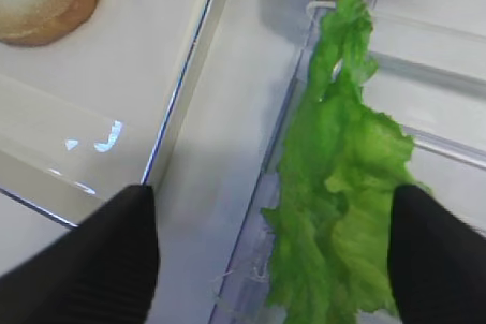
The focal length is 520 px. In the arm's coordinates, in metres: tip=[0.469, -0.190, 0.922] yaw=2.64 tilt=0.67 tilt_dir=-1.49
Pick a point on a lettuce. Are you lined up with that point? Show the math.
Lettuce: pixel (345, 186)
Spot straight below the gripper: (328, 236)
Error right in the image ≈ 0.009 m
Error up in the image ≈ 0.014 m
Image right, in the arm's axes = (cos(yaw), sin(yaw)) = (cos(2.64), sin(2.64)) = (-0.877, 0.481)
Image up, in the arm's axes = (-sin(yaw), cos(yaw)) = (-0.481, -0.877)
Move = error right · image right + error up · image up = 0.009 · (-0.877, 0.481) + 0.014 · (-0.481, -0.877) = (-0.015, -0.008) m
Target = tip + move = (0.469, -0.190) + (-0.015, -0.008) = (0.454, -0.198) m
Length of the move = √((-0.015)² + (-0.008)²) = 0.017 m
Lined up (within 0.02 m)? 0.017 < 0.02, so yes
